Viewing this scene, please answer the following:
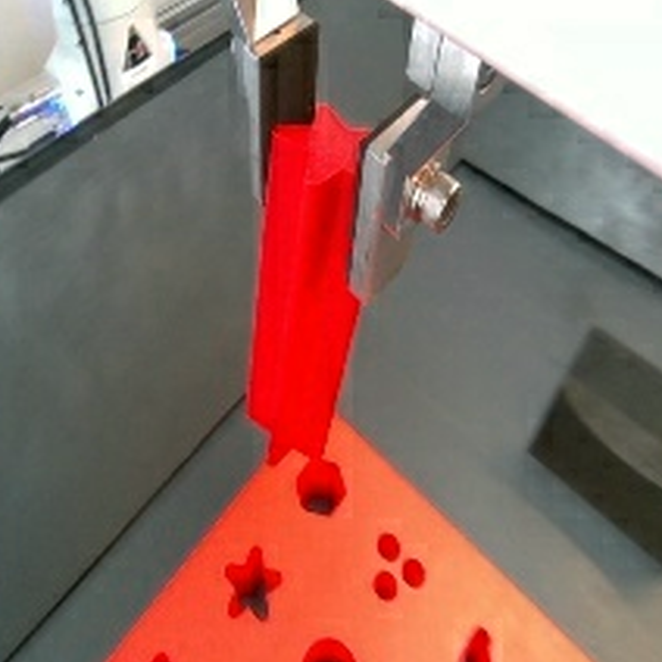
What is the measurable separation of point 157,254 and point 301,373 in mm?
264

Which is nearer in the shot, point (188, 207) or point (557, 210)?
point (188, 207)

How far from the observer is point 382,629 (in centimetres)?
31.3

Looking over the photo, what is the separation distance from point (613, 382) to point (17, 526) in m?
0.498

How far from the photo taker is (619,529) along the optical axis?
404 mm

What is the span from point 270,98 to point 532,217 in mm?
517

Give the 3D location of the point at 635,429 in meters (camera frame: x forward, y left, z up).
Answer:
(0.442, -0.262, -0.064)

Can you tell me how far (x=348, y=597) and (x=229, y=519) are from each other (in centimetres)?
9.1

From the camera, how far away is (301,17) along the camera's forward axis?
0.135 metres

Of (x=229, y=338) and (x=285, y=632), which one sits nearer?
(x=285, y=632)

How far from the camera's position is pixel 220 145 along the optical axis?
1.428ft

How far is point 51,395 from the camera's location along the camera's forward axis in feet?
1.157

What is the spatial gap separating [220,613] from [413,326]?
0.281 metres

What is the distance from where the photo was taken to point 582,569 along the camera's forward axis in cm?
38.9

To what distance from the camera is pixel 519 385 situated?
0.470 meters

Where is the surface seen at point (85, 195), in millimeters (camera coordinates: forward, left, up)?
(369, 193, 80)

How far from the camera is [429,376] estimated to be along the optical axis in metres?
0.472

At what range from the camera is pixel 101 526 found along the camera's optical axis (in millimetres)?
373

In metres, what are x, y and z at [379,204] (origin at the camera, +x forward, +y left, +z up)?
(0.116, -0.011, 0.022)

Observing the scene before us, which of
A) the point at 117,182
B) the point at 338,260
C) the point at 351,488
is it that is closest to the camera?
the point at 338,260

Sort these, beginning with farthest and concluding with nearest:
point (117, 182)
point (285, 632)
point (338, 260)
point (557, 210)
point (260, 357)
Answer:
1. point (557, 210)
2. point (117, 182)
3. point (285, 632)
4. point (260, 357)
5. point (338, 260)

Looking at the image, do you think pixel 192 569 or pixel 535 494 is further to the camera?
pixel 535 494

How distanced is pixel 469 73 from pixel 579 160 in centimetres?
52.7
